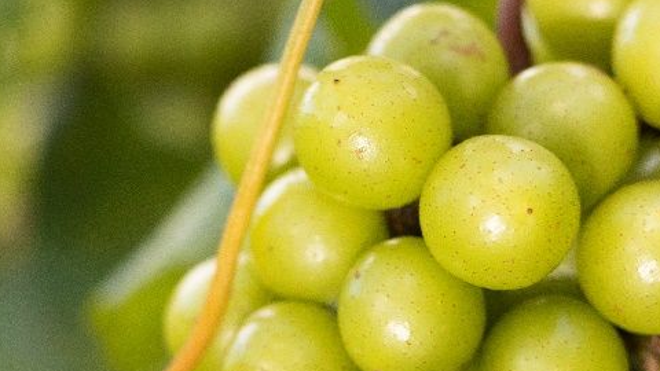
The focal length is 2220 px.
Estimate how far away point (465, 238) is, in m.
0.233
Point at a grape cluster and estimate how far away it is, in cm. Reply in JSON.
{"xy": [575, 268], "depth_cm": 25.4}
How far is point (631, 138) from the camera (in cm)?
25.0
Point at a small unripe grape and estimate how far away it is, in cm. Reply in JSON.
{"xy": [572, 122], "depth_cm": 24.5}
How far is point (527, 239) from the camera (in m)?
0.232
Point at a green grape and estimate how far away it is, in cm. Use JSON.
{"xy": [653, 256], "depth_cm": 23.7}
